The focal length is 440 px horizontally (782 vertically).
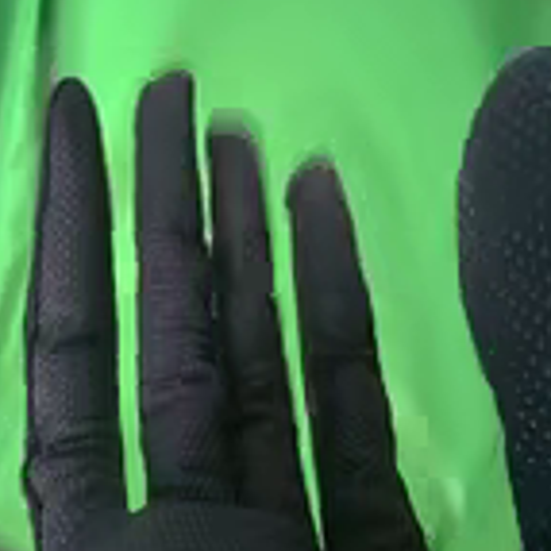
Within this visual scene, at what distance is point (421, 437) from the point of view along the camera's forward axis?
4.312 feet

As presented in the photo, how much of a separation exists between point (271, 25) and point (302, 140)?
178 millimetres

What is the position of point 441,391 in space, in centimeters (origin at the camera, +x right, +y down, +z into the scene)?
(48.0, 19.0, 129.7)

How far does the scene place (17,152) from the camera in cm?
100.7

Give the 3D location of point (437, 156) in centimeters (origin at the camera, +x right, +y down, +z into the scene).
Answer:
(42.0, -17.5, 116.9)

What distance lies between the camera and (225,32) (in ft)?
3.518

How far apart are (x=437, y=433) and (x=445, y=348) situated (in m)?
0.153

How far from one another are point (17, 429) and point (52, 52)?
53.6 centimetres

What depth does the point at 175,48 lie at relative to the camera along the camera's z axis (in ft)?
3.493

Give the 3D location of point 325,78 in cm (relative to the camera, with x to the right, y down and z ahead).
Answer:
(12.3, -27.6, 110.5)

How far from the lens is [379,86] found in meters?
1.122

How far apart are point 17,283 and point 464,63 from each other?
1159mm

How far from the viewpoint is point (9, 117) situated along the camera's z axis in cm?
102.0

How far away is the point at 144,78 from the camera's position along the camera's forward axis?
3.490 ft

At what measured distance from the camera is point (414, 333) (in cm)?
125.8

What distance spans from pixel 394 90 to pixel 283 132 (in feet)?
0.946

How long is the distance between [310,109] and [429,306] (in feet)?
1.527

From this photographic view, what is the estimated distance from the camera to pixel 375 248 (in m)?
1.201
